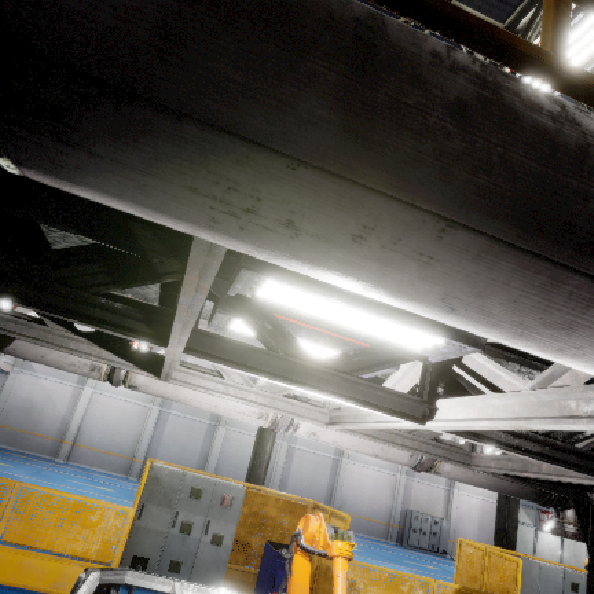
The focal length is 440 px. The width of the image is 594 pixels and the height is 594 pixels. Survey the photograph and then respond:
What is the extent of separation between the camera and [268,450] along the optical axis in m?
11.1

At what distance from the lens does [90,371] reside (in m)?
4.72

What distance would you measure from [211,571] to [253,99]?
32.5ft

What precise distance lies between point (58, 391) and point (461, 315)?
1051 inches

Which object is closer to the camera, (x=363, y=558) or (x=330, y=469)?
(x=363, y=558)

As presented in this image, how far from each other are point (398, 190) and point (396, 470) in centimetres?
3047

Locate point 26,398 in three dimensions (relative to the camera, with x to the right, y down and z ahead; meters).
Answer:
(-14.78, 5.53, 22.67)

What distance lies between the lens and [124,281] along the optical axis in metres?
2.99

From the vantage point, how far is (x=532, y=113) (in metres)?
0.77

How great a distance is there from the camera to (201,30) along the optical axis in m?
0.62

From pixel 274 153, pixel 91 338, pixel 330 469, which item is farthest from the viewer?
pixel 330 469

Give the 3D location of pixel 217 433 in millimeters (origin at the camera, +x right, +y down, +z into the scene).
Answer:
(-4709, 8061, 25153)

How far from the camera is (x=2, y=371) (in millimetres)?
22652

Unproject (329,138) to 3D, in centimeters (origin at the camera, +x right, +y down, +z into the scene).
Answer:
(5, -24, 68)

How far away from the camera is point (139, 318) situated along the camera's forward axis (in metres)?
2.95

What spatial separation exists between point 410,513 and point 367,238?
30.5m

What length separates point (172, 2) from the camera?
0.62 meters

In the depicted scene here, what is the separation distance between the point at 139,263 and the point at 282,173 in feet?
8.53

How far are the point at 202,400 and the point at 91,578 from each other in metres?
2.26

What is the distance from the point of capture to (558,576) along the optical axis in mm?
10926

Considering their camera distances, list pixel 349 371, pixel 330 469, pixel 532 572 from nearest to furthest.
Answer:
1. pixel 349 371
2. pixel 532 572
3. pixel 330 469
